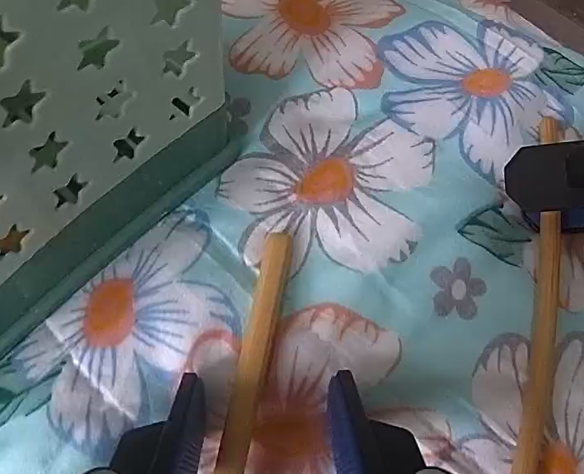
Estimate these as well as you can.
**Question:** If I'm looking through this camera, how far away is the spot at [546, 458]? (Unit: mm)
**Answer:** 113

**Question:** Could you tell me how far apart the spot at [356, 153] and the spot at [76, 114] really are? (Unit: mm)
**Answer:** 84

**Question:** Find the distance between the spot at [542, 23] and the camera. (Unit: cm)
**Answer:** 101.4

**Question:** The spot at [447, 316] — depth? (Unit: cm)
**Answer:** 13.1

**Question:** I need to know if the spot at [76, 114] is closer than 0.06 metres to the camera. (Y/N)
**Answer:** N.

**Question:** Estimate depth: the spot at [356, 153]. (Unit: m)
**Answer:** 0.152

